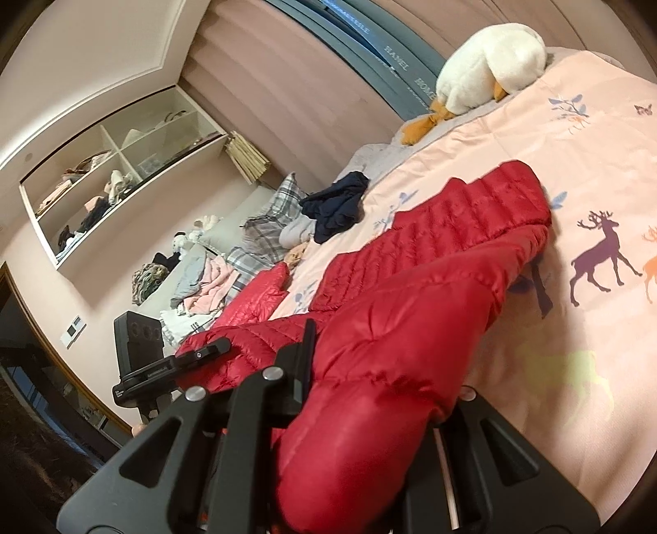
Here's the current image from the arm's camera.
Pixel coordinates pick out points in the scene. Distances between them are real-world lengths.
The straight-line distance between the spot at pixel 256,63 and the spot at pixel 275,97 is 0.32 metres.
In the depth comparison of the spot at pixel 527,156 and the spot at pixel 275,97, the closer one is the spot at pixel 527,156.
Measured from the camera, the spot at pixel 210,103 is 1.69 metres away.
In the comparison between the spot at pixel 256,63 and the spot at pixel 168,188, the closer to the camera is the spot at pixel 256,63.
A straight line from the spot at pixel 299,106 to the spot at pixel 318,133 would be 0.24 metres long.
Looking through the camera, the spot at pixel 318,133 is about 1.60 metres away.
